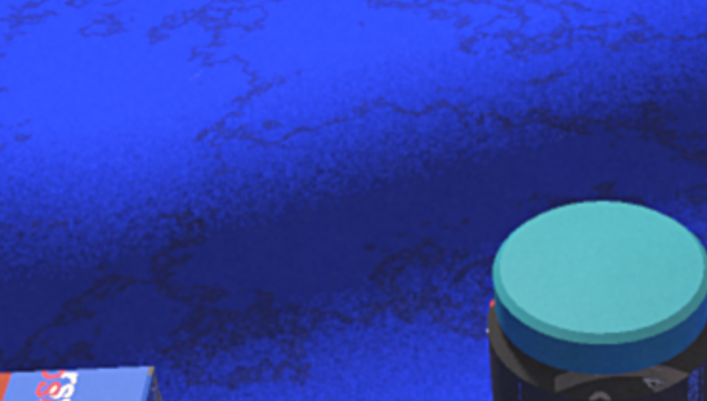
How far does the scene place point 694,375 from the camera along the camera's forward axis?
409 mm

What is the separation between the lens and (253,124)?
718 millimetres

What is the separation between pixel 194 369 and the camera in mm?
589

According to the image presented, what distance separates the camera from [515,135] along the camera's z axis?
68.8 cm

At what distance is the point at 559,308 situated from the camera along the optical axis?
0.40m
